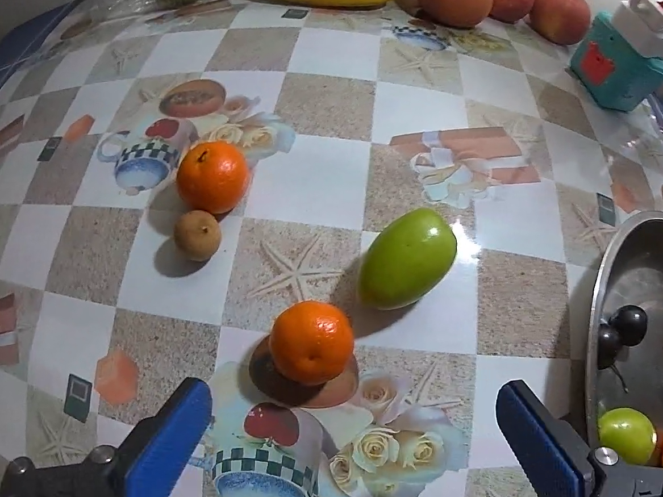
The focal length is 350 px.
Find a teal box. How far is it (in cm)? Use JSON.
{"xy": [611, 70], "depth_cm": 21.8}
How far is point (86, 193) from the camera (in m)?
0.183
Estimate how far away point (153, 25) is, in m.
0.239
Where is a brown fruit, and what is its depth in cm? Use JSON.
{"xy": [197, 234], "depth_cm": 15.9}
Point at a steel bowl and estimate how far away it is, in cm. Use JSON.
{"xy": [646, 244], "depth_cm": 19.0}
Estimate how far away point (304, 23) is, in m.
0.242
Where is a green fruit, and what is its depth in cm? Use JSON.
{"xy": [412, 254], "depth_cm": 15.2}
